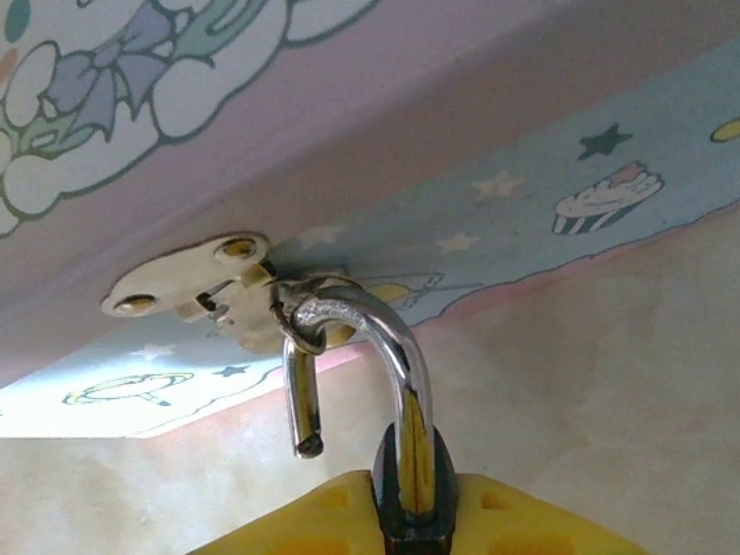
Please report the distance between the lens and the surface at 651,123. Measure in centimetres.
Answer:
From the viewpoint of this photo, the surface at 651,123 is 6.3 centimetres away.
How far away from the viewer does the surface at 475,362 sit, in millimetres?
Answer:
The surface at 475,362 has a depth from the camera of 113 millimetres.
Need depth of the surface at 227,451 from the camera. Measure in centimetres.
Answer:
From the viewpoint of this photo, the surface at 227,451 is 13.6 centimetres away.
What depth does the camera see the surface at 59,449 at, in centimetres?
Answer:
The camera is separated from the surface at 59,449 by 16.4 centimetres.
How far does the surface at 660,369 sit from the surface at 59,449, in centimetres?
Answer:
The surface at 59,449 and the surface at 660,369 sit about 16.4 centimetres from each other.
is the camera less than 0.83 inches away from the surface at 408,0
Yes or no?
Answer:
no
